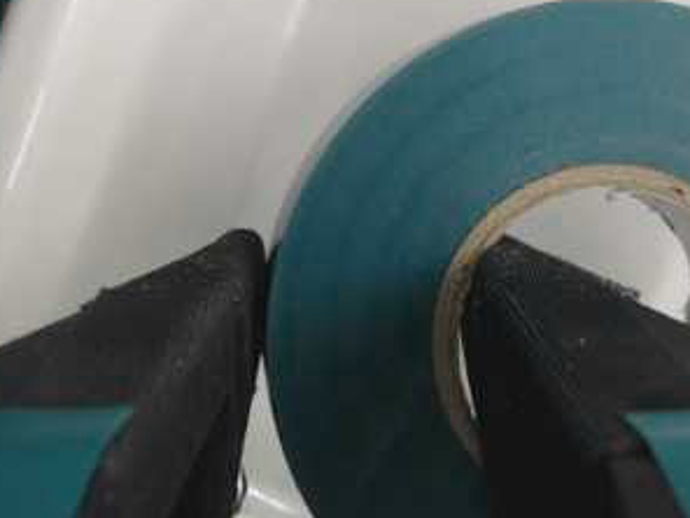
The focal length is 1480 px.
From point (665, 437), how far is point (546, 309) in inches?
1.32

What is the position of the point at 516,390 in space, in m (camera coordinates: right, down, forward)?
(0.014, 0.011, 0.125)

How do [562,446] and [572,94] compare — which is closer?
[562,446]

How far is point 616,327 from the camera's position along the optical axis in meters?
0.125

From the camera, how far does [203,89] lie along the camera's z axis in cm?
20.4

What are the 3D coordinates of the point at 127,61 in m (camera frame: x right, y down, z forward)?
(-0.028, -0.025, 0.189)

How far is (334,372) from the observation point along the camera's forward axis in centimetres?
14.6

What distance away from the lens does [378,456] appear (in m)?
0.146

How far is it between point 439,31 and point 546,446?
0.107 metres

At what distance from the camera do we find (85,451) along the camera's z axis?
99 mm

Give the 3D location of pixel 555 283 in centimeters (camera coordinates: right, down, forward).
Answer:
(2.0, 0.2, 13.9)

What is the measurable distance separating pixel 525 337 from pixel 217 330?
0.027m

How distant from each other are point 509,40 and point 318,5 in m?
0.070

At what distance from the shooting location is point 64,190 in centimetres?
18.4

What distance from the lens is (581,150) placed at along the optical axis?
14.5cm

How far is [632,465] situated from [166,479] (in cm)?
3.5

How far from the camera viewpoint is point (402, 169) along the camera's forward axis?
0.146 m

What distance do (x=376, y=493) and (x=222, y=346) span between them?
25 millimetres

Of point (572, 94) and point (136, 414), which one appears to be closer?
point (136, 414)

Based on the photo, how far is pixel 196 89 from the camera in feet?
0.666
